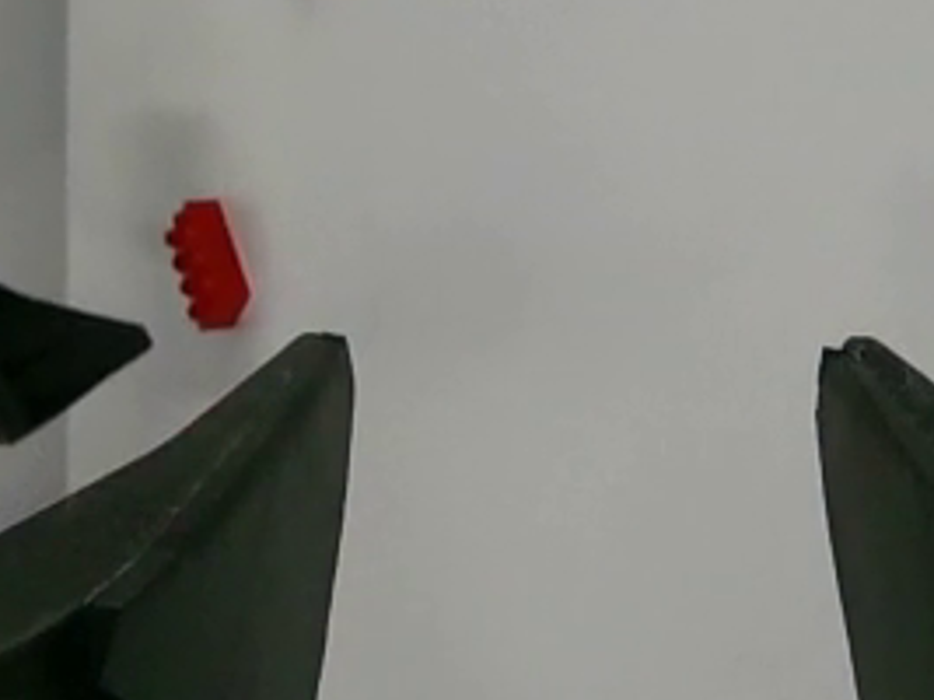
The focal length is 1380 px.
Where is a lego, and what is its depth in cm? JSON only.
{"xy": [215, 285], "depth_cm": 70.7}
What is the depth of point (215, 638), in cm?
9.4
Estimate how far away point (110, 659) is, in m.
0.07
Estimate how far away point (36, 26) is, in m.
0.99
